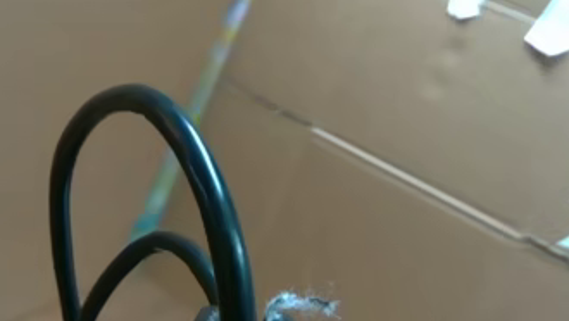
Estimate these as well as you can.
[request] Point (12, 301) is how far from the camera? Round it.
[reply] Roughly 0.85m from the viewpoint.
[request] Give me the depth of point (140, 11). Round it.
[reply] I'd say 0.76m.
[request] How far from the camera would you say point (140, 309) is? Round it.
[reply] About 1.05m from the camera.
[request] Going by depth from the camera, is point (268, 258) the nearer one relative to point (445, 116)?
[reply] No.
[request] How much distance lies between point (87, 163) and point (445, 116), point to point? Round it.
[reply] It comes to 0.57m.
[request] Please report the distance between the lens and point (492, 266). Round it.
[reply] Close to 0.91m.
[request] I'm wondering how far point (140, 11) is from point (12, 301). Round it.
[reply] Close to 0.48m.
